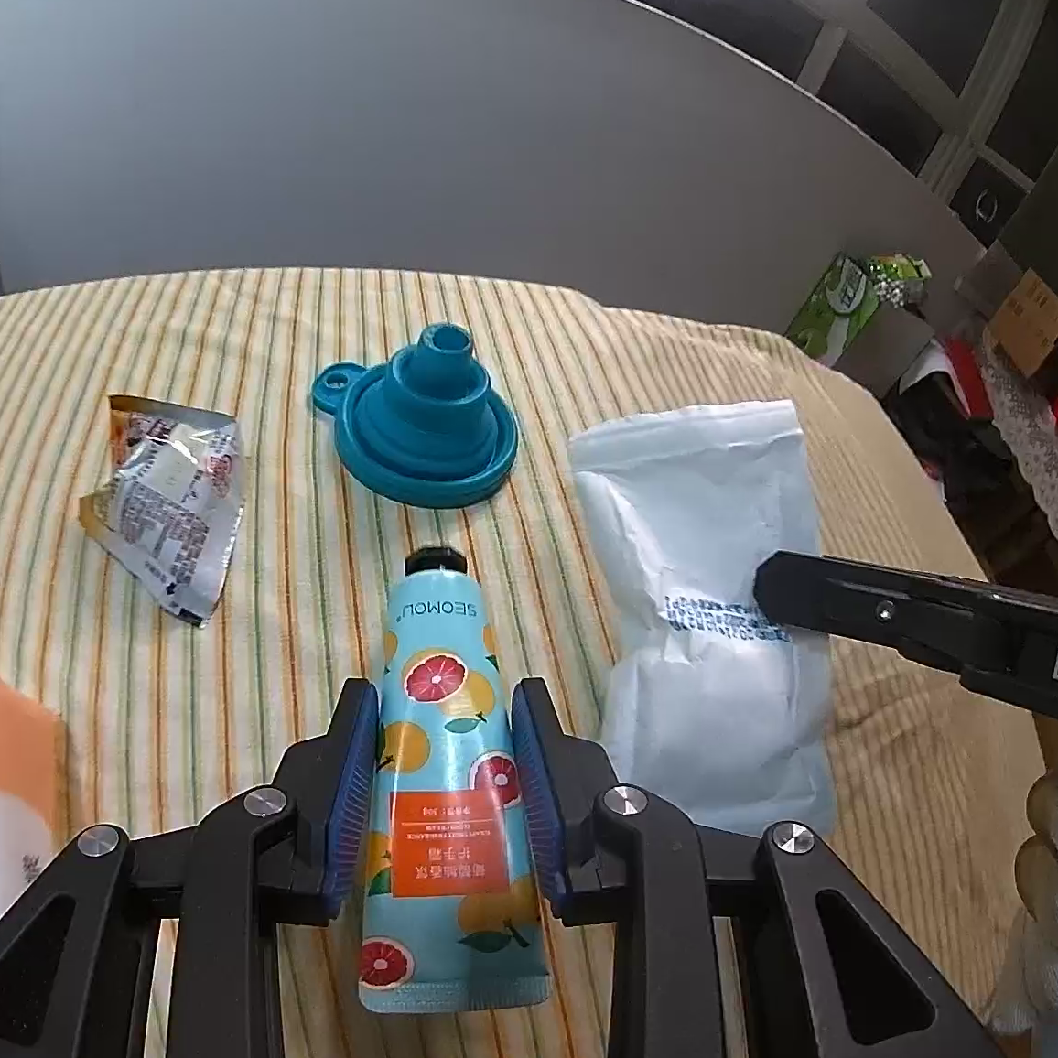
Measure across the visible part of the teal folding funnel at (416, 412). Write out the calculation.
True size ≈ 5.2 cm
Endpoints: (391, 358), (460, 507)
Apparent size = √((460 - 391)² + (507 - 358)²) = 164 px
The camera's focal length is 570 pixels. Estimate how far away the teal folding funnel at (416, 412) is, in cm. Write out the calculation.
Depth = focal length · true size / apparent size = 570 · 5.2 / 164 = 18.1 cm
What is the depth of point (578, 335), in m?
0.25
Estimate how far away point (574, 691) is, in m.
0.16
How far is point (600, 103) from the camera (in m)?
0.43
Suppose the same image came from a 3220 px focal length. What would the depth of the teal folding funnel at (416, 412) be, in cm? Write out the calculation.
Depth = focal length · true size / apparent size = 3220 · 5.2 / 164 = 102.1 cm
